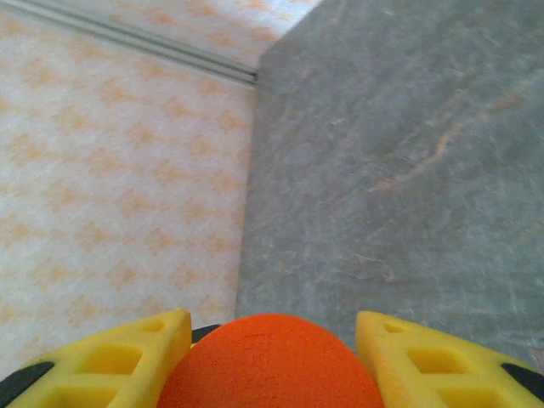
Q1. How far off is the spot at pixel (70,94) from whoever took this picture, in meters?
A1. Around 0.63 m

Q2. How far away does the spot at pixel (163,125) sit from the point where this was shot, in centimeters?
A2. Around 71 cm

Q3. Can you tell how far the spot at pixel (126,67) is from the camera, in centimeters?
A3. Around 67 cm

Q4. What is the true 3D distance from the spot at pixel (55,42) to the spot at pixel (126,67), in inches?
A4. Around 5 in

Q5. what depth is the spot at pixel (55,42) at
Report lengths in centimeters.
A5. Around 62 cm

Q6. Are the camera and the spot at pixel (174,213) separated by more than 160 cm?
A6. No

